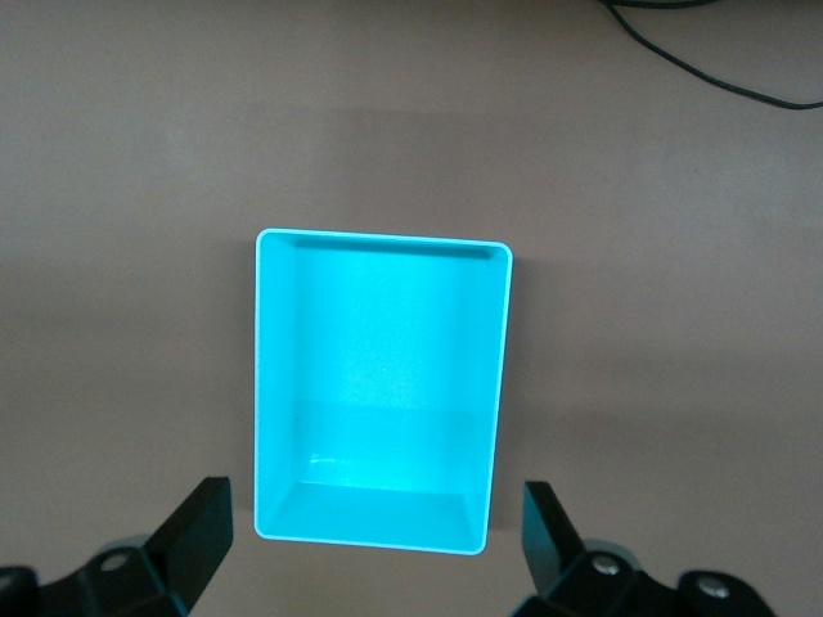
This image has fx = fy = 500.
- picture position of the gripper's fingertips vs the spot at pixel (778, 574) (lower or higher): Higher.
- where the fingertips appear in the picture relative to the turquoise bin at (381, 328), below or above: Below.
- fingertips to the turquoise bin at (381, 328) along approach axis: 41 centimeters.
